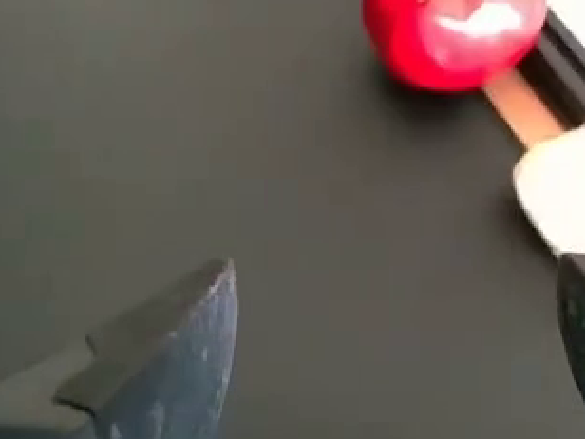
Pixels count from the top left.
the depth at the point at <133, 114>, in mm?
252
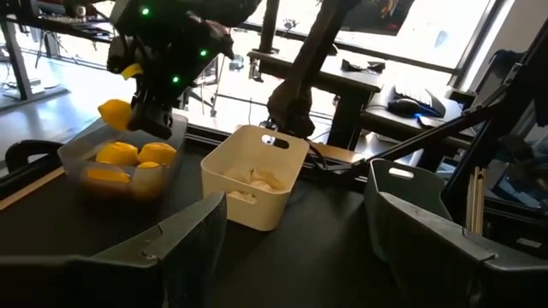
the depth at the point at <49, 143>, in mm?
450
